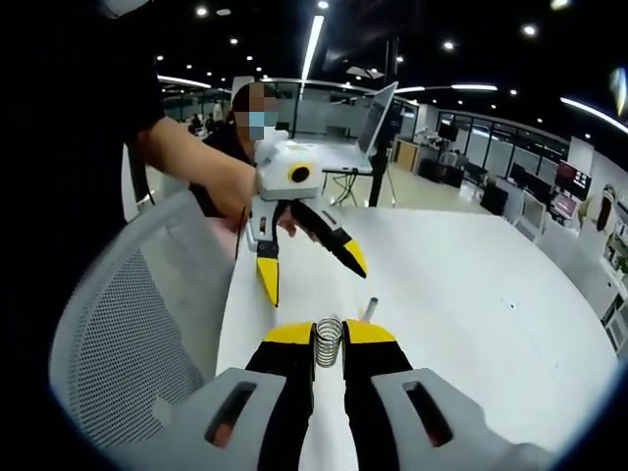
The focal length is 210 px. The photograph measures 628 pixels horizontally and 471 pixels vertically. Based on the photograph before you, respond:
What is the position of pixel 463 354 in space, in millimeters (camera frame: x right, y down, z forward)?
(226, 195, 233)

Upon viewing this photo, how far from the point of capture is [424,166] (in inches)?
170.24

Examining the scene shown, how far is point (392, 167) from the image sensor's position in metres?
4.908

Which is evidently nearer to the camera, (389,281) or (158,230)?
(158,230)

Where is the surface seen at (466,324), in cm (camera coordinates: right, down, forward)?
(26.3, 16.7, 28.7)

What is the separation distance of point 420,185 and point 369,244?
13.137 feet

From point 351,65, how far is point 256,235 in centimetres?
543.8

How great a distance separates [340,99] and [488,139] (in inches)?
160.40

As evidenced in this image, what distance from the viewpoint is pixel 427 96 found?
4.520 metres

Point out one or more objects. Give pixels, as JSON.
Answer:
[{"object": "coiled wire spring", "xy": [328, 342]}]

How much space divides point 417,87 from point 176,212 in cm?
609.5

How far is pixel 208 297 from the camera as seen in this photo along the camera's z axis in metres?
0.282

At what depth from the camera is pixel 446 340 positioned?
0.854 ft

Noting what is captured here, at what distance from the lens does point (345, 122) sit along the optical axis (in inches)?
186.57

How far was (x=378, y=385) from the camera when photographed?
0.169 ft

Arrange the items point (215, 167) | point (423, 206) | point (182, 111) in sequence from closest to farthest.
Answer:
point (215, 167)
point (423, 206)
point (182, 111)

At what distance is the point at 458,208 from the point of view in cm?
309.7

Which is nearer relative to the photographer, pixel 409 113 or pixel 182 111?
pixel 182 111
